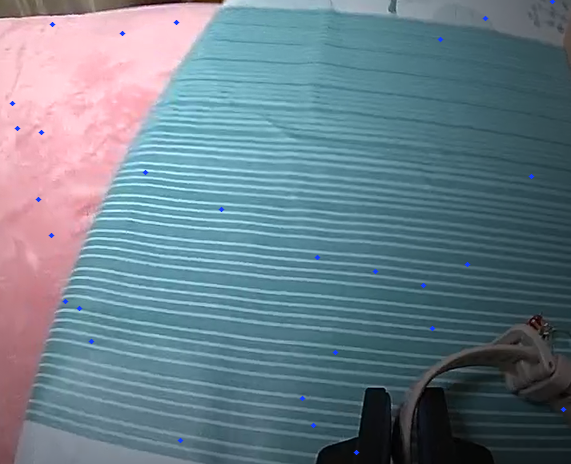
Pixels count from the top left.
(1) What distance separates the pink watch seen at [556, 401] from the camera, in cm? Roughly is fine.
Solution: ~13 cm
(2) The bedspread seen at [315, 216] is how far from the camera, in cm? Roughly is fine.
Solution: ~18 cm
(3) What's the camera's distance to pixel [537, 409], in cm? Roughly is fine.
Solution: ~13 cm
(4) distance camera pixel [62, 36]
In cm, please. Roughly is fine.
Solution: ~51 cm
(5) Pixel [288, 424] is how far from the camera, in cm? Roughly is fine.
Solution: ~14 cm
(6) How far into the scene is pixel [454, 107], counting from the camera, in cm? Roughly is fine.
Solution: ~21 cm
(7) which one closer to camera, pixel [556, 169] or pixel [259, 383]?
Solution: Pixel [259, 383]
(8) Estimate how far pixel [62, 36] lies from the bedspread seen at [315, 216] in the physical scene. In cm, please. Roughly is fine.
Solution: ~49 cm
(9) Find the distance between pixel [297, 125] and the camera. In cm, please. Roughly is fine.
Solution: ~20 cm
